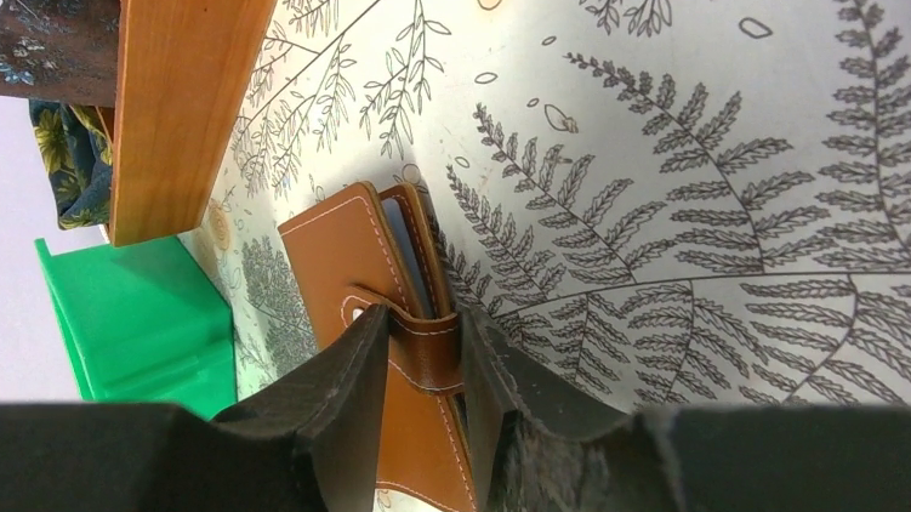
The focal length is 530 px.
How far must the end effector move forward until its tips are level with the wallet seen at (360, 249)? Measure in cm.
Something like 2.1 centimeters.
What lateral correction lines the TCP up with the wallet seen at (360, 249)? Measure in cm.
1.9 centimeters to the left or so.
